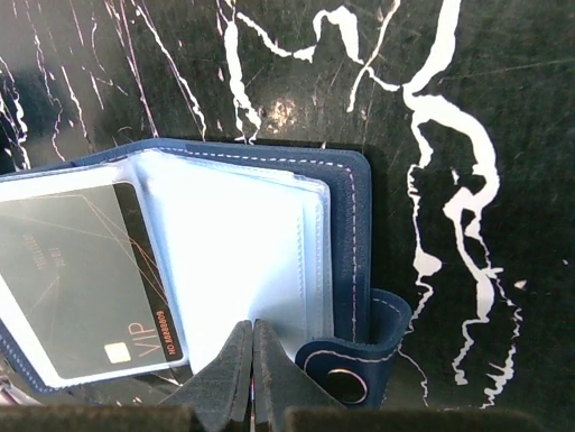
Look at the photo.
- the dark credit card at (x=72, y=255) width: 54 millimetres
